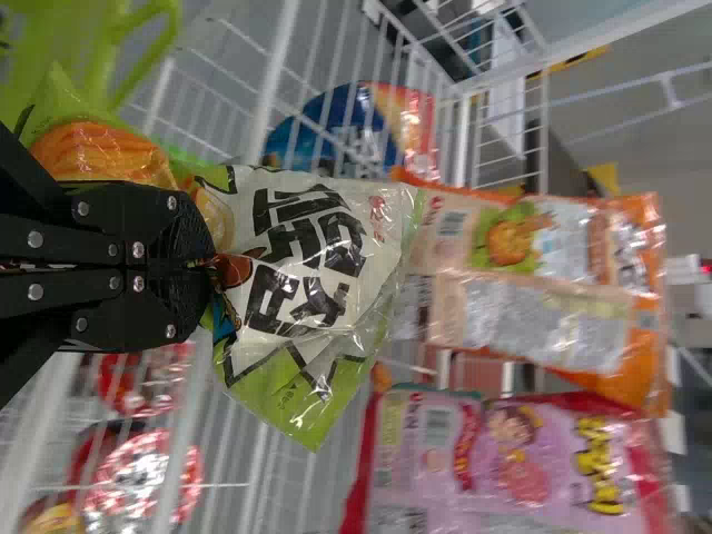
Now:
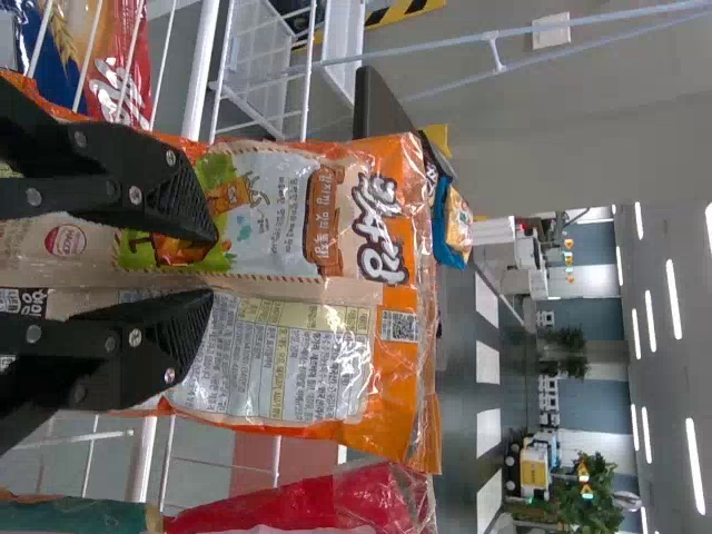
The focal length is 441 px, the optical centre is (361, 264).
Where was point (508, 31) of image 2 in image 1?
[684, 69]
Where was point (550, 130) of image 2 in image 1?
out of view
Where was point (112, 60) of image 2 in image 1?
[419, 150]
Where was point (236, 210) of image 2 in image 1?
[540, 233]
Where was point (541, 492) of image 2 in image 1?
out of view
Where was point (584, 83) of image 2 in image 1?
out of view
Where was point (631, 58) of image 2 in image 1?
out of view
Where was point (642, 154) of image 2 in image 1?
out of view
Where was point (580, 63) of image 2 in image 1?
out of view
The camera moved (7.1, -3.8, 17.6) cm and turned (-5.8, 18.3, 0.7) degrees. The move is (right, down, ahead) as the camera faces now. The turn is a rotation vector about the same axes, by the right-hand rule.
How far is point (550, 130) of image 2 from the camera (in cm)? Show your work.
Match in image 1: out of view, so can't triangulate
Depth by eye ≈ 145.8 cm
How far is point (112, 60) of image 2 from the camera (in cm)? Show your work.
Match in image 1: (419, 150)
Lens distortion: small
Without the rotation = (419, 150) rotated by (5.8, -18.3, -0.7) degrees = (275, 99)
Parallax in x = 275 - 112 = 163 px
Pixels from centre = 275 - 361 = -86 px
Depth = (focal length × move right - pixels from centre × move ahead) / parallax = (441 × 7.1 - (-86) × 17.6) / 163 = (3131.1 - (-1513.6)) / 163 = 4644.7 / 163 = 28.5 cm
